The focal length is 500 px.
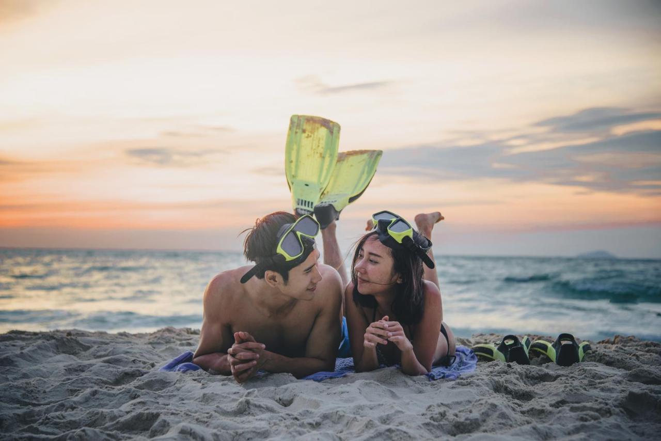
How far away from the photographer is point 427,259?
4262mm

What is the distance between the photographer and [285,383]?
3.90 meters

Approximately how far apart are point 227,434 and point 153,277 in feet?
66.6

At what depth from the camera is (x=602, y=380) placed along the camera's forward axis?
385 centimetres

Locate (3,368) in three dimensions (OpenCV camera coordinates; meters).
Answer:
(-2.76, 1.25, 4.21)

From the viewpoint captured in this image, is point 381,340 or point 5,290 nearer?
point 381,340

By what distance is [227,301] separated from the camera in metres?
4.13

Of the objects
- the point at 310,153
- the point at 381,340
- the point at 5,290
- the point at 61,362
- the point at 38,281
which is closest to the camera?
the point at 381,340

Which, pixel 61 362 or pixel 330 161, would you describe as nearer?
pixel 61 362

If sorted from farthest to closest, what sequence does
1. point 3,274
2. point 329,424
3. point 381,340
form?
point 3,274 → point 381,340 → point 329,424

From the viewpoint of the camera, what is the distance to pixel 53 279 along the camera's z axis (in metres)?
19.9

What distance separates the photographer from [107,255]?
4919 centimetres

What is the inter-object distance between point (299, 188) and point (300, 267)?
2499 millimetres

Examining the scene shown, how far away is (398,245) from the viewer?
13.4 feet

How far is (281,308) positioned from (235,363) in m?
0.63

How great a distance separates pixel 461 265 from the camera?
102 feet

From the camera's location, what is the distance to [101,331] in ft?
22.5

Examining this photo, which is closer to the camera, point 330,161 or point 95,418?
point 95,418

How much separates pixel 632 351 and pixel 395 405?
3.26 metres

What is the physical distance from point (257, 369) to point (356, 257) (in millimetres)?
1220

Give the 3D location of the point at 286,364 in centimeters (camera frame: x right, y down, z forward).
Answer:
(-36, 118, 408)

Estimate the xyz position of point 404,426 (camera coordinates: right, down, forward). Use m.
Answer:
(0.43, 1.20, 2.90)

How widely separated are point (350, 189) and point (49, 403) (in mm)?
4001
